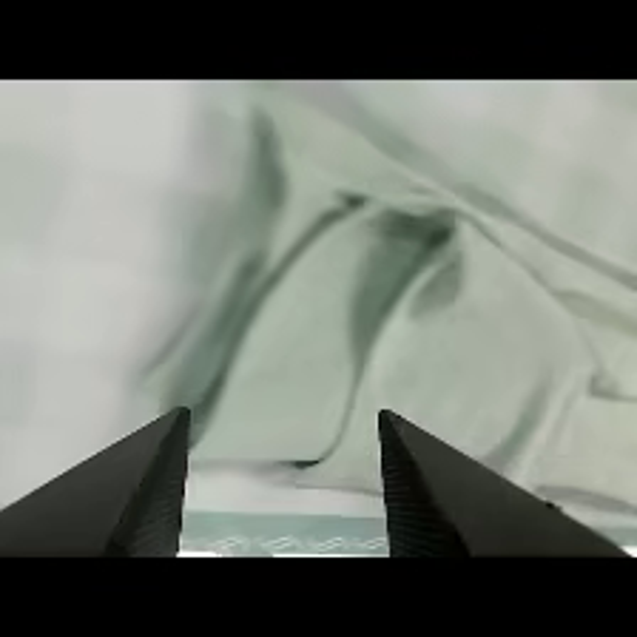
sensor-to-spot at pixel x=470, y=211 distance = 37.1 centimetres.
direct distance the spot at pixel x=132, y=174–the spot at pixel x=433, y=194 = 15.8 centimetres.
the spot at pixel x=496, y=382 depth (from camera) = 42.7 centimetres.
distance from the spot at pixel x=496, y=382 to the spot at pixel x=152, y=388 = 22.1 centimetres.
the spot at pixel x=433, y=194 camera distance = 35.5 centimetres.
